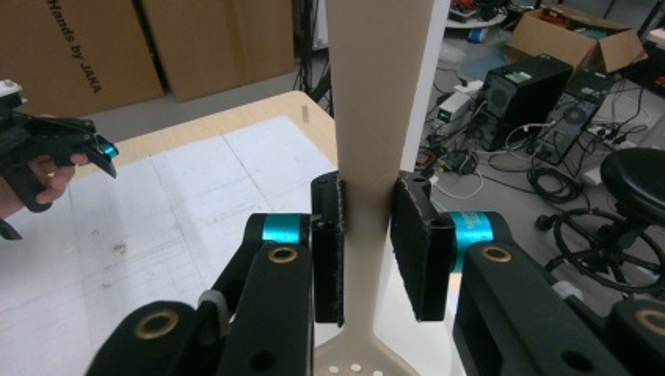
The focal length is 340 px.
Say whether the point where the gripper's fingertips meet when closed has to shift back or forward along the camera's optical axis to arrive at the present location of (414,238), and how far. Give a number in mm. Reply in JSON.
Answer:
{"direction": "back", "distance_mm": 30}

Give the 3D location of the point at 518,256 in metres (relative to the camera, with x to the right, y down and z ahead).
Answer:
(0.036, 0.013, 0.066)

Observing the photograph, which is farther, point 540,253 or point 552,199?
point 552,199

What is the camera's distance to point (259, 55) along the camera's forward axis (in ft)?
6.509

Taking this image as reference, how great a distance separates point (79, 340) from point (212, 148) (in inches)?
13.53

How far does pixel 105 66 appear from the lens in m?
1.646

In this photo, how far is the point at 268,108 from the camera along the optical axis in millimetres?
718

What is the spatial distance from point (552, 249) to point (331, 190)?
1.442 metres

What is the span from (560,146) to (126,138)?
2.002 meters

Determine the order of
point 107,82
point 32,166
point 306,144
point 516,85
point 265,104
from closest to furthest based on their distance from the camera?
point 32,166
point 306,144
point 265,104
point 516,85
point 107,82

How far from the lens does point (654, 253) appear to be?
1.134 meters

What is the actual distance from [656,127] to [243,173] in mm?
1974

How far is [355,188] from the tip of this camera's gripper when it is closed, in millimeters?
18

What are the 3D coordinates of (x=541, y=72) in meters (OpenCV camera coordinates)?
(0.901, -0.493, 1.454)

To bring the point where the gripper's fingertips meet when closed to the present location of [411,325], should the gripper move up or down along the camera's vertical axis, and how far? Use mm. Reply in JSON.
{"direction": "down", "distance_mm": 144}

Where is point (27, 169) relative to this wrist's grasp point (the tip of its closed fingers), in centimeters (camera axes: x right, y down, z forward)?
(-33.1, -2.5, 24.6)

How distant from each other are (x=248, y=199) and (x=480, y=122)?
1.415m

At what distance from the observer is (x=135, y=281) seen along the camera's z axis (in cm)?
42.0

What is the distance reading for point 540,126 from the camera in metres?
1.453

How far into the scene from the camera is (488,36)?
260.5 cm

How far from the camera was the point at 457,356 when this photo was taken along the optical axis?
1.153 feet

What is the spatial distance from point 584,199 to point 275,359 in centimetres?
173.9

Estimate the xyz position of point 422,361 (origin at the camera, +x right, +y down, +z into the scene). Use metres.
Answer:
(0.093, 0.178, 0.347)

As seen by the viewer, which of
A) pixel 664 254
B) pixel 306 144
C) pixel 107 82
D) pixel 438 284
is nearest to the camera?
pixel 438 284

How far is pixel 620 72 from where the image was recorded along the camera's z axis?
212.7 centimetres

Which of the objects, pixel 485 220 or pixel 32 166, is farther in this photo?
pixel 32 166

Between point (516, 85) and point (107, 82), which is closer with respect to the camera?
point (516, 85)
